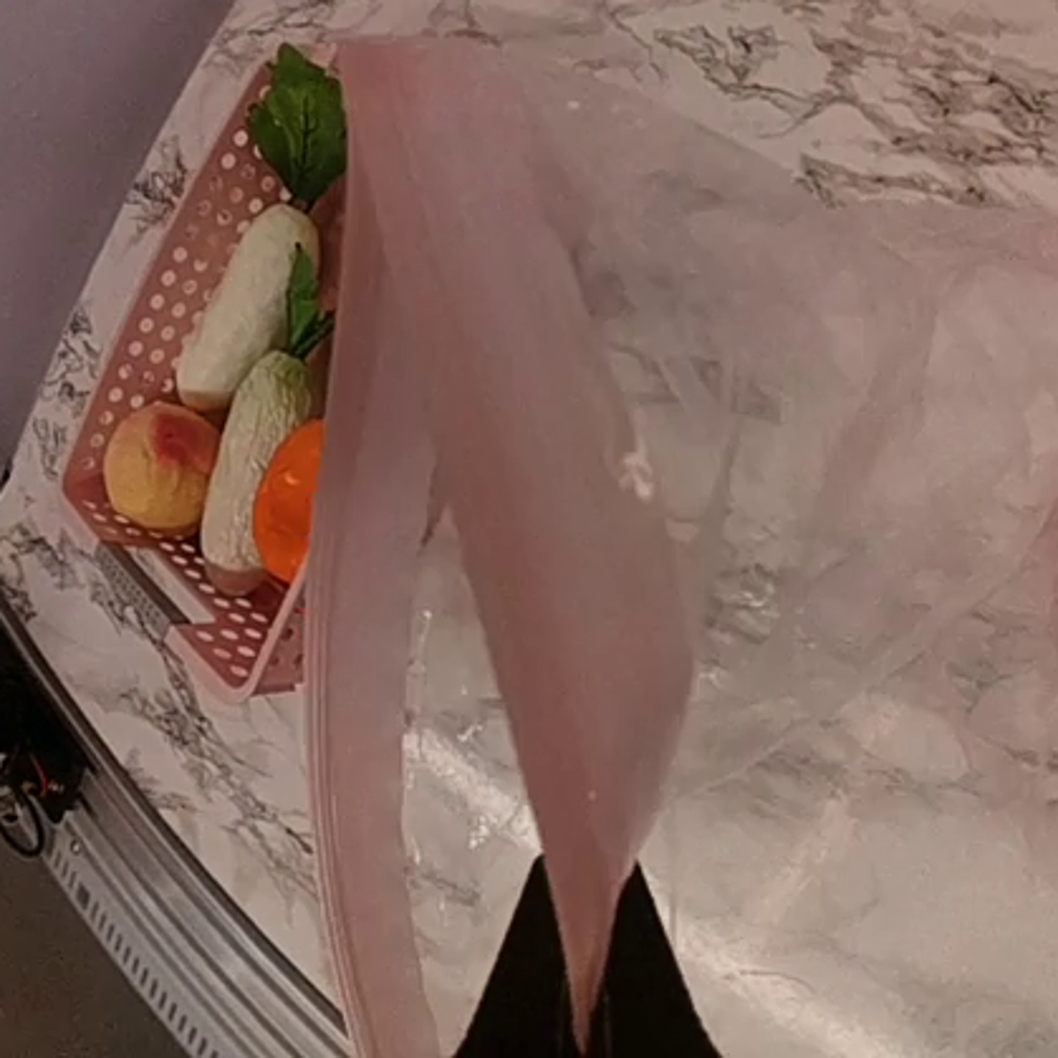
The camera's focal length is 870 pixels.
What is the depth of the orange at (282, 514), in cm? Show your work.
Physical size ≈ 7.0 cm
Endpoints: (273, 577), (295, 430)
Size in pixels = √((295 − 273)² + (577 − 430)²) = 149 px
Depth = focal length × physical size ÷ size in pixels = 870 × 7.0 ÷ 149 = 40.9 cm
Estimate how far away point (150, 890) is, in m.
0.477
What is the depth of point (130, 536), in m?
0.442
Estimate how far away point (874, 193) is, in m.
0.353
